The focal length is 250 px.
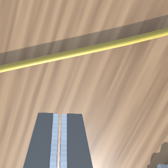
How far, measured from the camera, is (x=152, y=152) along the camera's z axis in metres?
0.16

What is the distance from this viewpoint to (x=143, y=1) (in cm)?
11.3

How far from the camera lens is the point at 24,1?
0.11m

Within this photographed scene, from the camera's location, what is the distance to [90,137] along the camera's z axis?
0.15m

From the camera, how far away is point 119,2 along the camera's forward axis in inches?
4.43

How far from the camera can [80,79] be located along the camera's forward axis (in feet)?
0.43

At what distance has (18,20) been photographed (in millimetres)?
112

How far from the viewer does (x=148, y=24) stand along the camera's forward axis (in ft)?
0.39
